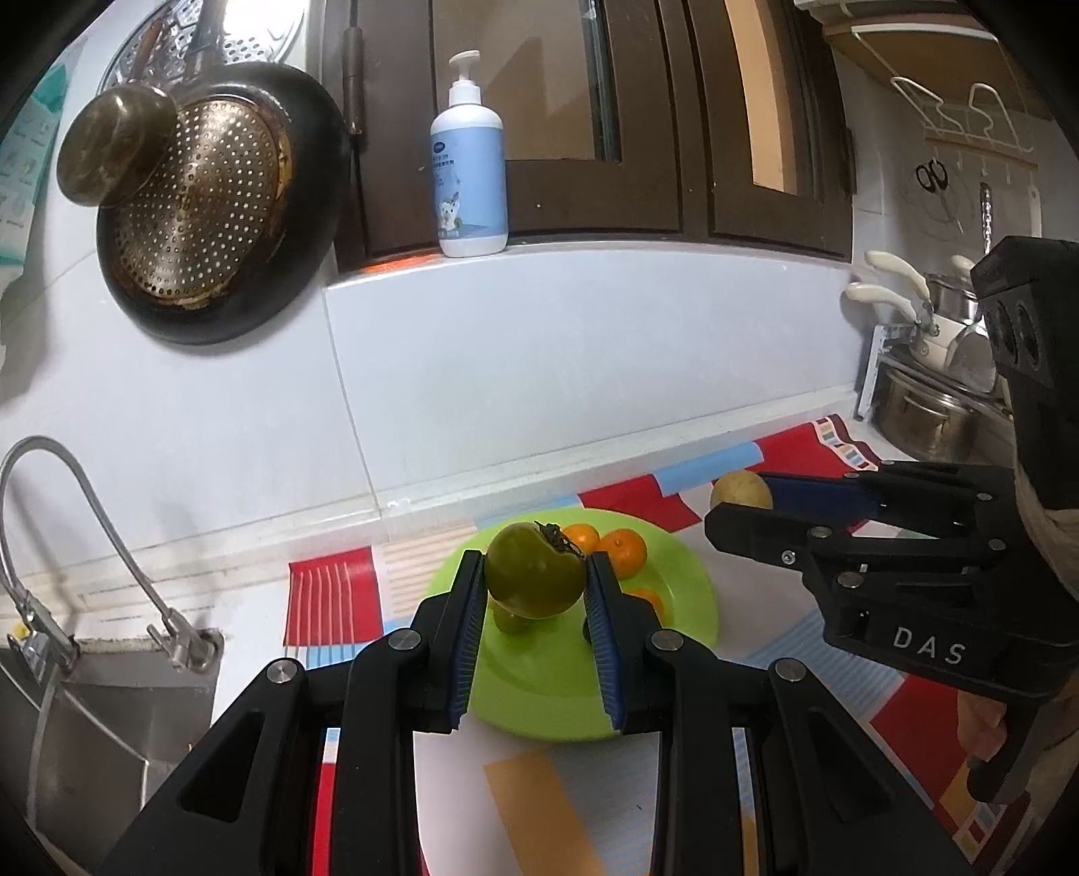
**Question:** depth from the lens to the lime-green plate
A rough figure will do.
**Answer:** roughly 226 mm

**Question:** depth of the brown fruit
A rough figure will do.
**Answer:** roughly 138 mm

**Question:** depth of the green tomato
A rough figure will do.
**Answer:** roughly 107 mm

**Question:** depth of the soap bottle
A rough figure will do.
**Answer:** roughly 257 mm

